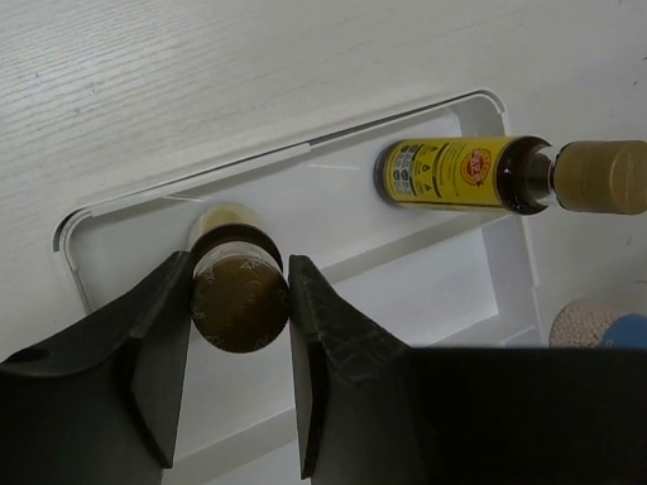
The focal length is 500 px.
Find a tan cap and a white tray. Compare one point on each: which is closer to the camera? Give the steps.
Tan cap: at (612, 177), depth ≈ 17.9 cm
White tray: at (446, 278), depth ≈ 34.3 cm
Compare the depths: 17.9 < 34.3
Closer: tan cap
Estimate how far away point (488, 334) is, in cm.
35.1
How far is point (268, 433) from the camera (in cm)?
31.1
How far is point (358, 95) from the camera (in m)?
0.32
